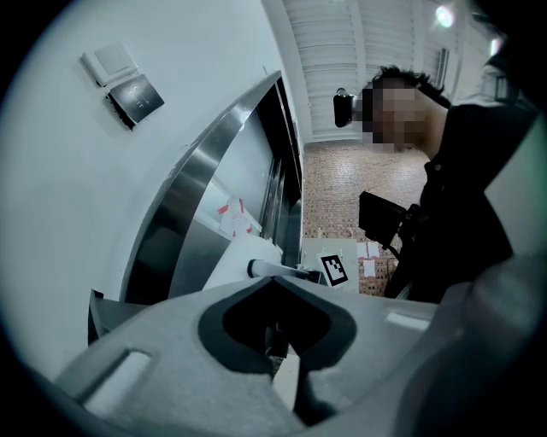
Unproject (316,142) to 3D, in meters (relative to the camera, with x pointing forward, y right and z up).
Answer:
(4.251, 1.556, 2.727)

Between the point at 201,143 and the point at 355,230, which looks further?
the point at 355,230

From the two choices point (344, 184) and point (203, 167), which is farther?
point (344, 184)

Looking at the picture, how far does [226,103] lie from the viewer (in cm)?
37.4

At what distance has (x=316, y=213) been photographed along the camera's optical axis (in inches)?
109.58

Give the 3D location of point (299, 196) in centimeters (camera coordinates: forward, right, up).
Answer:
(241.3, 48.0, 38.3)

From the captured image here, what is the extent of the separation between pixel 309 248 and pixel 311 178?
2088 mm

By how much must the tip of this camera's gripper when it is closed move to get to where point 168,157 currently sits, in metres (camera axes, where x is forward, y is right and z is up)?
(0.105, -0.233, 0.180)

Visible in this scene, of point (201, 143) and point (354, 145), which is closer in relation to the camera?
point (201, 143)

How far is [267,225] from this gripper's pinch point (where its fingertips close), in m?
1.044

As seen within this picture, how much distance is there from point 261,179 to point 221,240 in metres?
0.736

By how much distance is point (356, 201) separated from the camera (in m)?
2.658

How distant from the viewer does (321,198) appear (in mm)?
2959

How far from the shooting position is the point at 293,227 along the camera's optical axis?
2201 millimetres

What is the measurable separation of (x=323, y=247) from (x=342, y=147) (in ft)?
12.150

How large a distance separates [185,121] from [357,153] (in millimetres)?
4691

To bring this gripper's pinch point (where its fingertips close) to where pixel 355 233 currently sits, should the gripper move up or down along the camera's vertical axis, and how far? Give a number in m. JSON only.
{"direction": "down", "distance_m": 0.280}

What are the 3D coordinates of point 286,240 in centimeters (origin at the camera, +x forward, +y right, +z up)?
(210.1, 20.4, -39.1)

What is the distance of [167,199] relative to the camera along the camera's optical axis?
0.606 ft

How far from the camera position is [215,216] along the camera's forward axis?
2.008 feet

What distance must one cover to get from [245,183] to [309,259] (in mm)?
1606

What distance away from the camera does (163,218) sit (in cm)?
17.9

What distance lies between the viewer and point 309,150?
4.083m

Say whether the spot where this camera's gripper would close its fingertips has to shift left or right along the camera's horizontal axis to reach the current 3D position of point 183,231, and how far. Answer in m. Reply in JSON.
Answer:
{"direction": "left", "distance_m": 0.182}

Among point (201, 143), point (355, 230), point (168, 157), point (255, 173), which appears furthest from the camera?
point (355, 230)

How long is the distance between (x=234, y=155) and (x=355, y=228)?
256.6 centimetres

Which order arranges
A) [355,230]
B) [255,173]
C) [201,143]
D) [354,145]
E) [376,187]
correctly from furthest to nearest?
[354,145], [376,187], [355,230], [255,173], [201,143]
